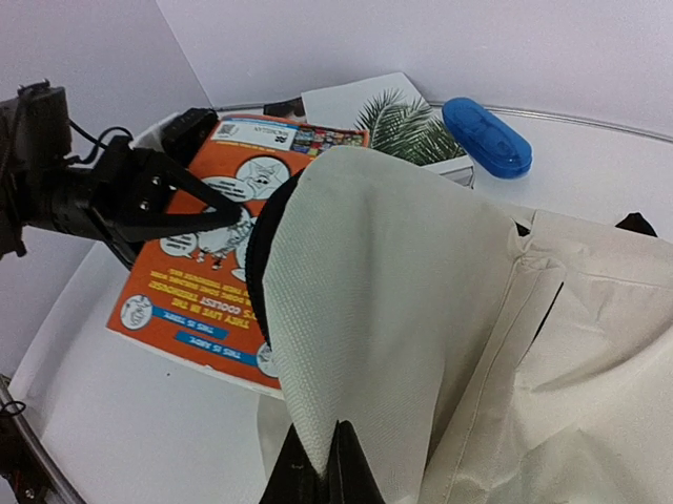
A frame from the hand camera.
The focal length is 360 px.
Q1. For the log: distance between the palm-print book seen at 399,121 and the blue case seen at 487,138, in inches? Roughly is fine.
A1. 5

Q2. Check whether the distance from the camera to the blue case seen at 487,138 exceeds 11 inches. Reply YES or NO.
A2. YES

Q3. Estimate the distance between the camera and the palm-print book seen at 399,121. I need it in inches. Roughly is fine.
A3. 18

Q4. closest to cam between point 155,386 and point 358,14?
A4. point 155,386

